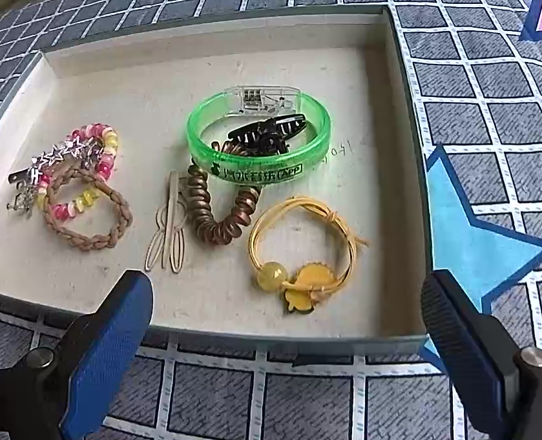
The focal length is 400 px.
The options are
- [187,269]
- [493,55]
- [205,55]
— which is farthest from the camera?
[205,55]

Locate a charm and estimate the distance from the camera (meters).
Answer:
[306,247], 0.189 meters

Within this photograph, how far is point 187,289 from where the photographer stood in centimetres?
18.9

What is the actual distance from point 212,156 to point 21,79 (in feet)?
0.705

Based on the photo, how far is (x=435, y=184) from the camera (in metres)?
0.196

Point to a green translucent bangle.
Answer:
[259, 144]

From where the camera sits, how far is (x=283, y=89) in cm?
22.0

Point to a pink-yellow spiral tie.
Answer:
[110,140]

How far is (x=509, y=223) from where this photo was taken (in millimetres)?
177

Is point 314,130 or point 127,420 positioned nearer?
point 127,420

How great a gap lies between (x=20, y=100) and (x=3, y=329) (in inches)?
7.21

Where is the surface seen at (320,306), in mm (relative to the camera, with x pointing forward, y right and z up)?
(174, 22, -39)

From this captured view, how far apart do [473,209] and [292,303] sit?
0.103 m

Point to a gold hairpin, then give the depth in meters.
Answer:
(167, 234), 0.203 meters

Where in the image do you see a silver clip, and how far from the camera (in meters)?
[51,163], 0.234 meters

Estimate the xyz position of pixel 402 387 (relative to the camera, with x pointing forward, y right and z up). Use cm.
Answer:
(15.2, 5.5, -7.3)

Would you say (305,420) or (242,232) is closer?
(305,420)

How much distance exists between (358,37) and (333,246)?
0.503 feet

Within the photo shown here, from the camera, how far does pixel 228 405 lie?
16.1cm

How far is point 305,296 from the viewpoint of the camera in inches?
6.81

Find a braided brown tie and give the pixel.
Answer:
[88, 212]

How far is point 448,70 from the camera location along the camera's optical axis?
0.235 metres

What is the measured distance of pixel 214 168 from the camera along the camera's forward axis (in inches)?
7.31
